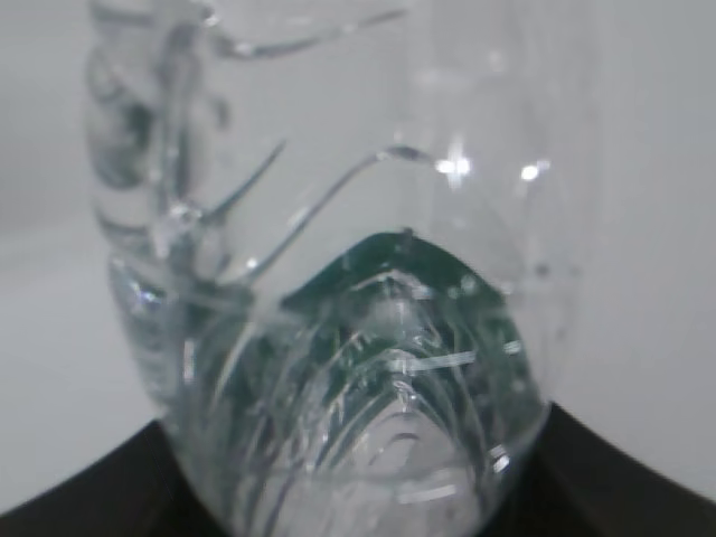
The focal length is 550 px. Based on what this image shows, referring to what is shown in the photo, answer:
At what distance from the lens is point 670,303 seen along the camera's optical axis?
282 millimetres

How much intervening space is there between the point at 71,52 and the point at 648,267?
31.0 cm

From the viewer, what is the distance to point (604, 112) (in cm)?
32.8

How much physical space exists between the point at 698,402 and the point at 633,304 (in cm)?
5.3

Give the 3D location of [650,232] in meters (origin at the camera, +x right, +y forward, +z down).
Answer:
(0.156, 0.297, -0.009)

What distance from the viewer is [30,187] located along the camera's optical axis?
265 millimetres

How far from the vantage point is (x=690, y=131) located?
0.31 m

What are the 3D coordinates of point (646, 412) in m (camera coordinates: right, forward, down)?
(0.137, 0.266, 0.079)

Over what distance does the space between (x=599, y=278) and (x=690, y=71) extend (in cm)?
14.0

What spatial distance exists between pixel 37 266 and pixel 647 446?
0.31 m

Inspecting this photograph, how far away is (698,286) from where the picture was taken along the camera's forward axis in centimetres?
28.3

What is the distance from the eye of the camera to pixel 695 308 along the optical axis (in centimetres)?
28.0

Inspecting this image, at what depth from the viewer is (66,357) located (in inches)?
12.15

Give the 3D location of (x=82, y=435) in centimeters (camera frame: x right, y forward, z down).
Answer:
(-16.6, 33.0, 11.2)

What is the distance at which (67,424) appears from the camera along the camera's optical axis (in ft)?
1.05

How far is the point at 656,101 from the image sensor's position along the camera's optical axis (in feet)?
1.06

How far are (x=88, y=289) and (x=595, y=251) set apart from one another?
0.28m

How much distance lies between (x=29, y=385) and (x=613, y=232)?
0.32 m
